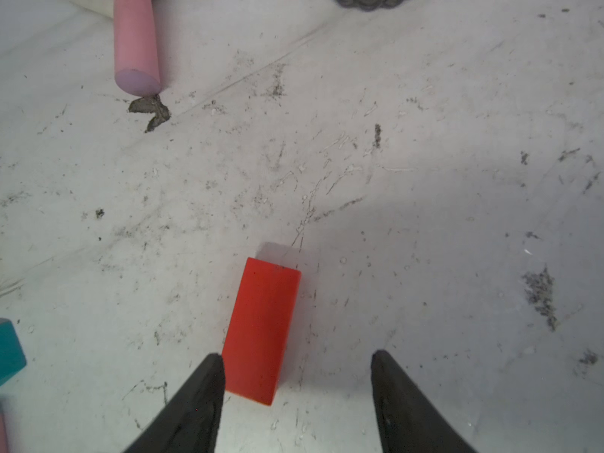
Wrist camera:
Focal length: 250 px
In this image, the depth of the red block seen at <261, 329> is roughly 0.126 m.
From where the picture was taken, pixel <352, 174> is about 0.155 m away.
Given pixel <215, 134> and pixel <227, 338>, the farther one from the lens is pixel <215, 134>.
